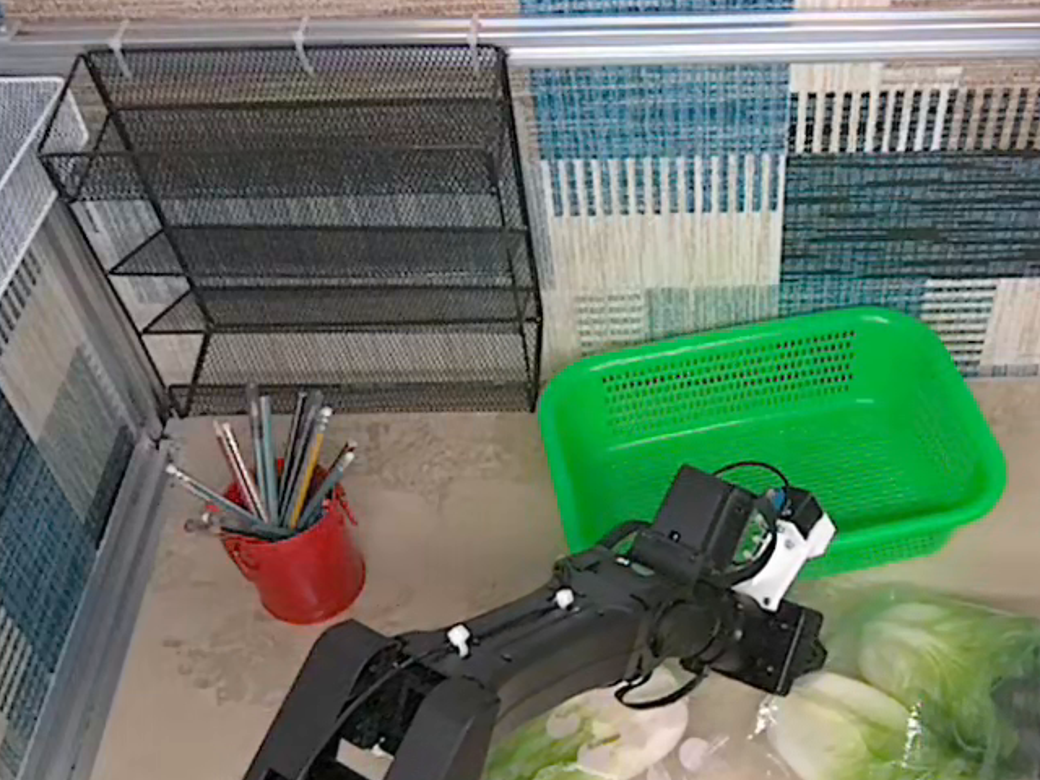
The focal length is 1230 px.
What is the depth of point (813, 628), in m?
0.88
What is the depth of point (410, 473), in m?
1.17
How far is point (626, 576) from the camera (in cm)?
76.3
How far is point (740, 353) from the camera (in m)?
1.15
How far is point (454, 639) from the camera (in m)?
0.60
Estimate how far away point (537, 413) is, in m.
1.09
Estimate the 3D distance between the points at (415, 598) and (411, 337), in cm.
28.6
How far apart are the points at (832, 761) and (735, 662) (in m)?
0.11
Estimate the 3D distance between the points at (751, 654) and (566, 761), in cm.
15.0
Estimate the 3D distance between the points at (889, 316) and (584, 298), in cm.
29.2
